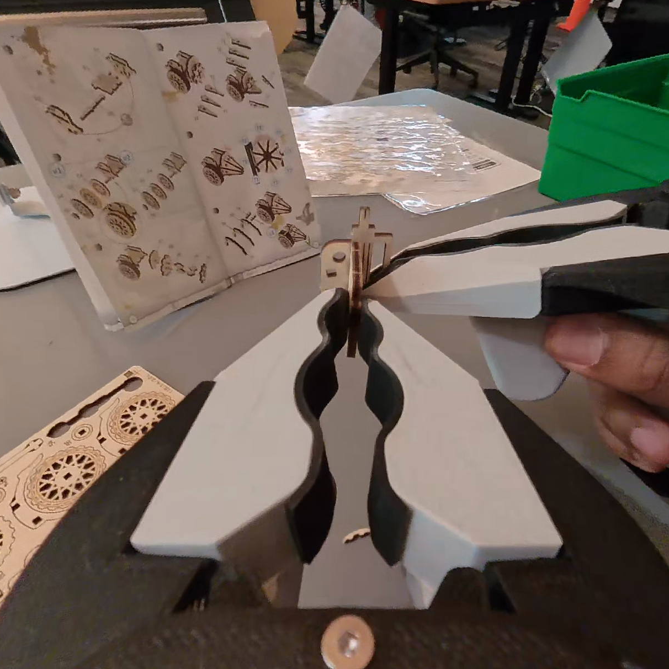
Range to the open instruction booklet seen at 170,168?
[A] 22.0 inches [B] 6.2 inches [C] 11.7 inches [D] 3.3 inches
[C]
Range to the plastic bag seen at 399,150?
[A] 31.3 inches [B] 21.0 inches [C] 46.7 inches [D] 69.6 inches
[B]
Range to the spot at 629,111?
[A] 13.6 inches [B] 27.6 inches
[A]
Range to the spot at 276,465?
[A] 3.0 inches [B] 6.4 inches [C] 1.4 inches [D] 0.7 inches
[A]
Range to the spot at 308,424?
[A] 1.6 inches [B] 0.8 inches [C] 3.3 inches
[C]
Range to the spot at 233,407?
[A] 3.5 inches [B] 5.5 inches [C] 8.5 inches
[A]
